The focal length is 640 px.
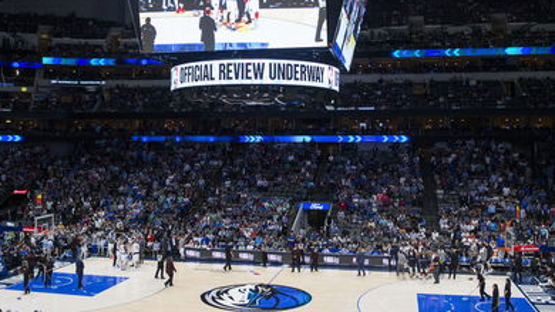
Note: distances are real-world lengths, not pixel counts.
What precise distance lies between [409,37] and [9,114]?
31536mm

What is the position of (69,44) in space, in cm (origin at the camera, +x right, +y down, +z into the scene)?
(-1784, -950, 5454)

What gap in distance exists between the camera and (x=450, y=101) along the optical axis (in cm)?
4621

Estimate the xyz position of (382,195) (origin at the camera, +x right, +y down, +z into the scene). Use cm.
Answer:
(634, 241, 3922)

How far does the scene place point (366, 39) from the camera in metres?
51.8

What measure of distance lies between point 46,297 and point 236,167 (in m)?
22.2

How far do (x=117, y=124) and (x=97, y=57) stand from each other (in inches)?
226

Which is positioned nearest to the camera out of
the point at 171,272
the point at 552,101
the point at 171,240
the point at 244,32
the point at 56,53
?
the point at 244,32

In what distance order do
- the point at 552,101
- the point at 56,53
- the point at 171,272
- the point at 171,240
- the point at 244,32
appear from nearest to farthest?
the point at 244,32 < the point at 171,272 < the point at 171,240 < the point at 552,101 < the point at 56,53

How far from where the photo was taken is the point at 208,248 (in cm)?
3359

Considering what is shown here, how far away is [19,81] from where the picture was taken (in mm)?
53293

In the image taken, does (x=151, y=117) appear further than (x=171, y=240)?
Yes

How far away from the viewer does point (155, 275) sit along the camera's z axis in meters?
28.9

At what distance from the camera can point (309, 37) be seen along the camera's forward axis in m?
22.3

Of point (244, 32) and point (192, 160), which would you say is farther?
point (192, 160)

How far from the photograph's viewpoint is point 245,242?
34385 millimetres

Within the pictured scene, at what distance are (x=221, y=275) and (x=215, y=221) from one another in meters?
8.09

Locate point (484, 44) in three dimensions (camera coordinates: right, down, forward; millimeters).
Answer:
(15166, -8137, 46974)

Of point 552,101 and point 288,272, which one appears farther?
point 552,101

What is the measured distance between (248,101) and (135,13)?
229 inches

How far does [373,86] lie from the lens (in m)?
49.4

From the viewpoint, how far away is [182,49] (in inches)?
916

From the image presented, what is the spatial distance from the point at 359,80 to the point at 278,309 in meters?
30.6
